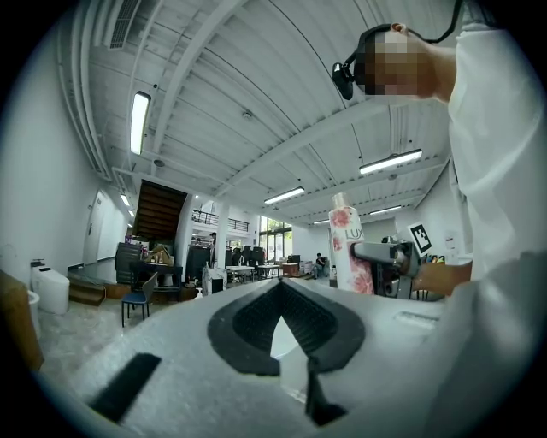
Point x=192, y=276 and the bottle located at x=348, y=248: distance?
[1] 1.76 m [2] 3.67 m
2

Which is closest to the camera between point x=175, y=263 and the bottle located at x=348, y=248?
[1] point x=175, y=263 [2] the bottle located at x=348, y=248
2

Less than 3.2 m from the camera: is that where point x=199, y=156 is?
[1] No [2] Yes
2

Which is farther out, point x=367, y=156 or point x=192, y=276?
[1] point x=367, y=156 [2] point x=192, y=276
2

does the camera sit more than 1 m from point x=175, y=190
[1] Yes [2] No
1

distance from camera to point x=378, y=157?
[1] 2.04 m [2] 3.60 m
1

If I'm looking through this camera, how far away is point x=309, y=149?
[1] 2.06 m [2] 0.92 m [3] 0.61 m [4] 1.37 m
1

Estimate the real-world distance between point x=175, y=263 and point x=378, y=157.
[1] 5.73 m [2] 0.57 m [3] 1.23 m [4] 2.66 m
1

